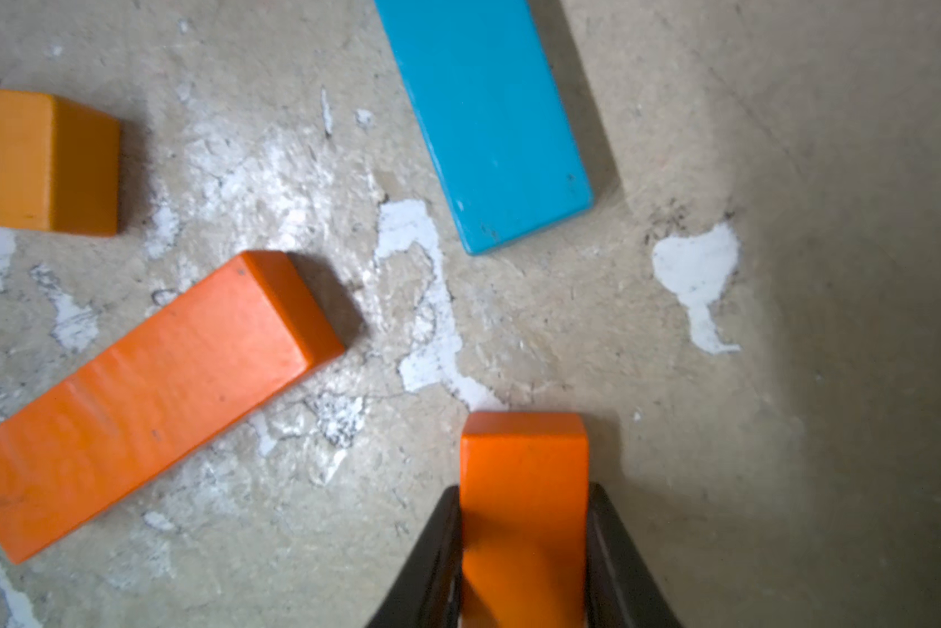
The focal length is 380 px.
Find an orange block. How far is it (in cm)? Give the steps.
Position in the image: (241, 336)
Opposite edges: (109, 348), (181, 457)
Apparent size = sqrt((181 - 109)^2 + (457 - 348)^2) = 131 px
Actual size: about 2.8 cm
Distance from the camera = focal length * actual size / apparent size = 380 * 2.8 / 131 = 8.1 cm
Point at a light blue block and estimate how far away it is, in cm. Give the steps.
Position in the image: (453, 11)
Opposite edges: (413, 108), (545, 61)
Apparent size = sqrt((545 - 413)^2 + (108 - 61)^2) = 140 px
Actual size: about 2.8 cm
Distance from the camera = focal length * actual size / apparent size = 380 * 2.8 / 140 = 7.6 cm
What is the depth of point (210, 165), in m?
0.095
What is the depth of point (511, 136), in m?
0.077
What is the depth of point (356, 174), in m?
0.094
